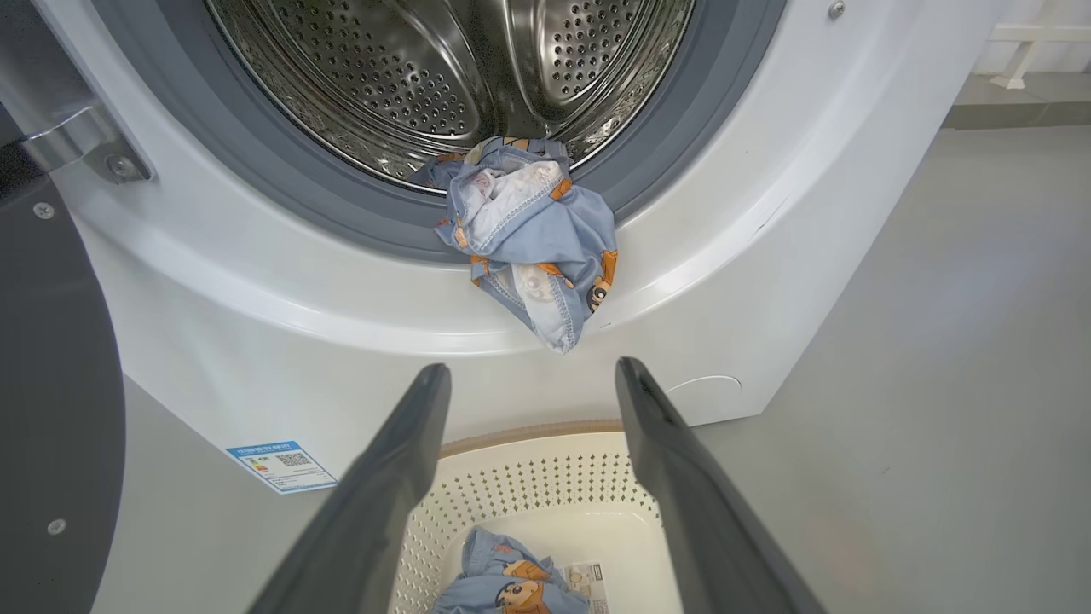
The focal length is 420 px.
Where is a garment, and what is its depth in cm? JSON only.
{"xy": [528, 223], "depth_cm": 24.6}
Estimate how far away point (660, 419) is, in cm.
8.0
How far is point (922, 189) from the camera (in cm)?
85.6
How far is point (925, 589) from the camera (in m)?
0.365
